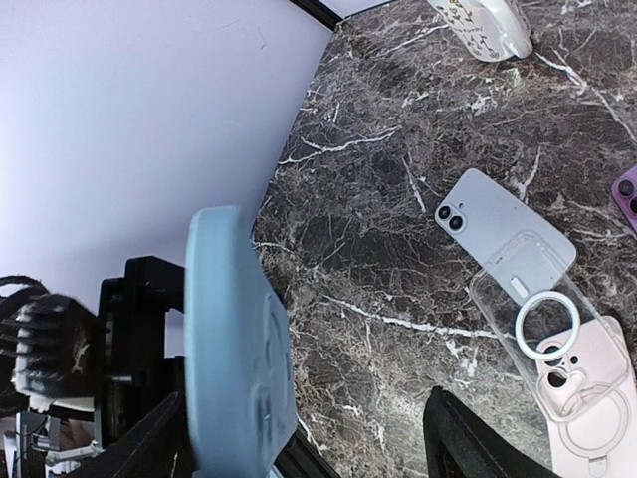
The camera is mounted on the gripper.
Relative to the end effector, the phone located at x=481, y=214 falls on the right.
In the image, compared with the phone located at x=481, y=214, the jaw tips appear lower.
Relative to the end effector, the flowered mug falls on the right.
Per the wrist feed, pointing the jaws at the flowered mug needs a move up.
